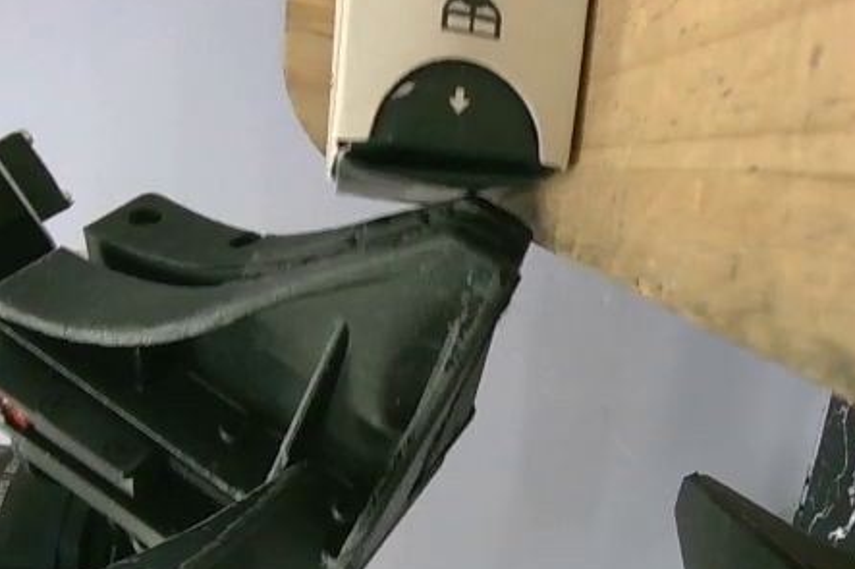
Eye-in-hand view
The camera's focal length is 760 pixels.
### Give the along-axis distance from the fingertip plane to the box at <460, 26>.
1.7 centimetres.

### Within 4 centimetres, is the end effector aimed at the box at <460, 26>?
No.

